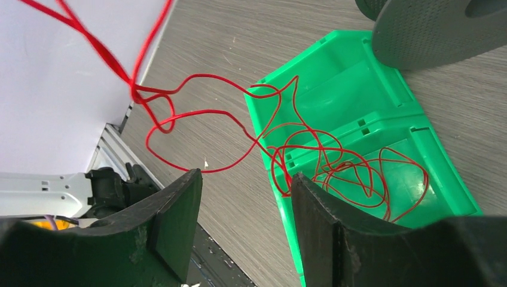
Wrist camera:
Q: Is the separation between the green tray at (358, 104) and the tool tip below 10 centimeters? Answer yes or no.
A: No
